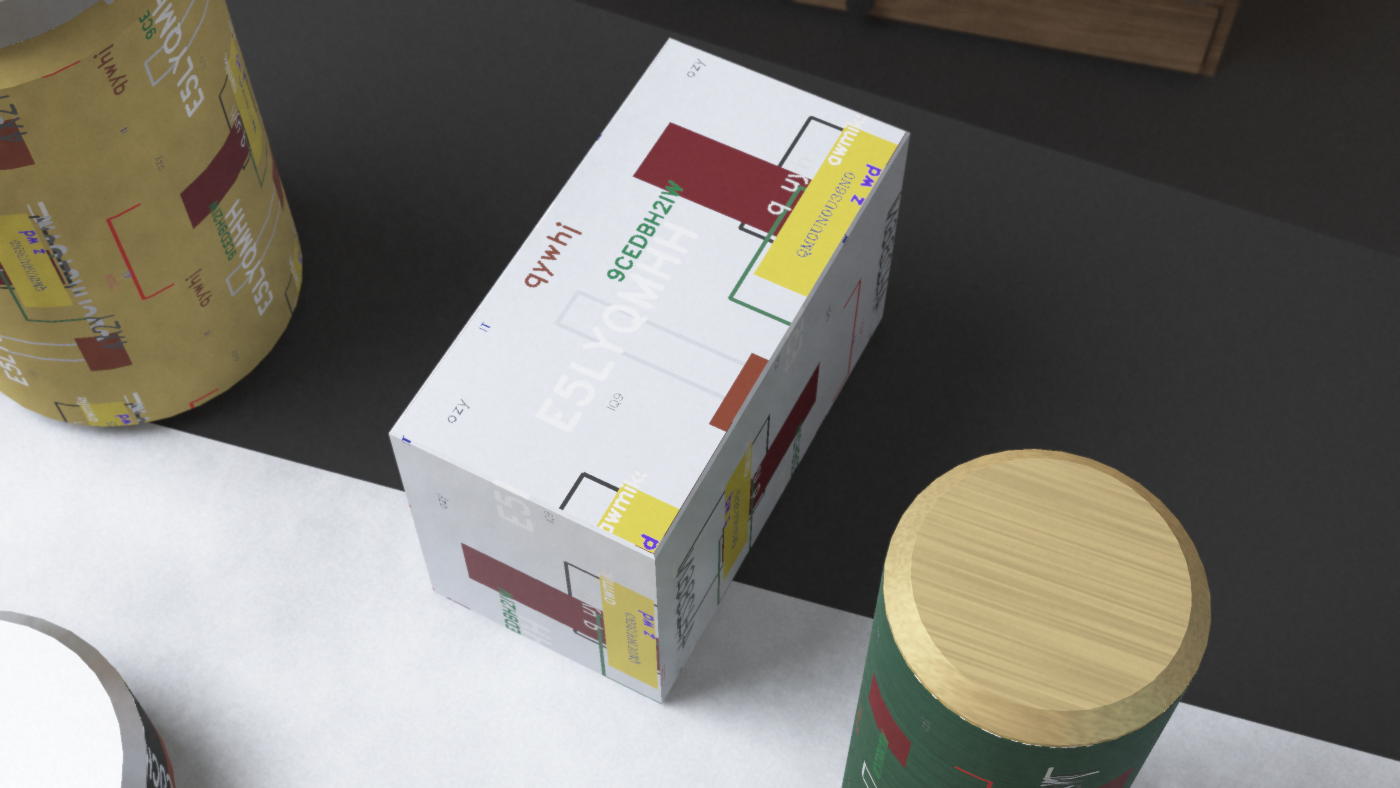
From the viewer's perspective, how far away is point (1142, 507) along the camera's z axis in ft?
0.997

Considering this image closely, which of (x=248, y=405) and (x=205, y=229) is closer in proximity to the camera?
(x=205, y=229)

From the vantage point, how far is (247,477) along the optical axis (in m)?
0.460

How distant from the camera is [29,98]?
36.0 centimetres

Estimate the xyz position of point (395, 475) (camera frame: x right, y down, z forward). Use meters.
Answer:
(-0.076, 0.020, 0.461)

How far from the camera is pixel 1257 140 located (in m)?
1.654

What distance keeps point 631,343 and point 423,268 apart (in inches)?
4.83

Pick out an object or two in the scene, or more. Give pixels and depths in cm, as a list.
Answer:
- box (654, 365): 38.7 cm

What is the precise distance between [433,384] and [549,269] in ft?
0.122

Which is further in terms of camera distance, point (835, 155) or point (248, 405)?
point (248, 405)

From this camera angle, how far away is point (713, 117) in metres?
0.422

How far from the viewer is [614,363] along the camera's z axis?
1.269ft

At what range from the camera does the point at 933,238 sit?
49.9 cm

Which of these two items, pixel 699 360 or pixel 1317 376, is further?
pixel 1317 376

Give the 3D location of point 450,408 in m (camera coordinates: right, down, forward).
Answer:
(-0.051, 0.003, 0.381)

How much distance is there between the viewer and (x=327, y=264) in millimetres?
495

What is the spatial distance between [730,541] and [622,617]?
0.127 feet

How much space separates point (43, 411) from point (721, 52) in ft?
0.696
